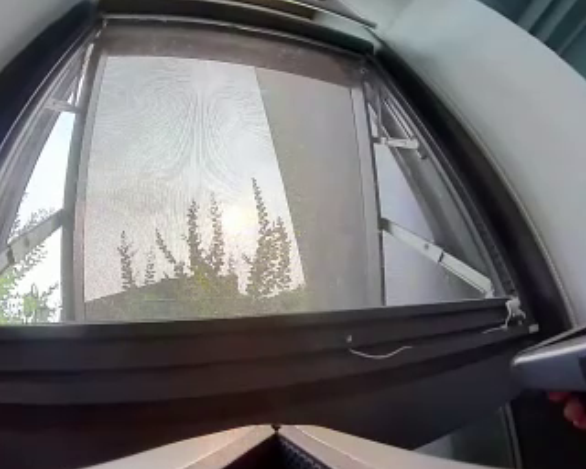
| the surface at 162,138 camera depth (cm) | 55.3 |
| farther object (the surface at 368,343 | the surface at 147,118) | surface at 147,118 |
| depth of the surface at 41,398 (cm) | 11.9 |
| the surface at 367,215 observed depth (cm) | 68.7 |
| depth to the surface at 68,308 (cm) | 40.7 |
| the surface at 442,359 z-depth (cm) | 23.8 |
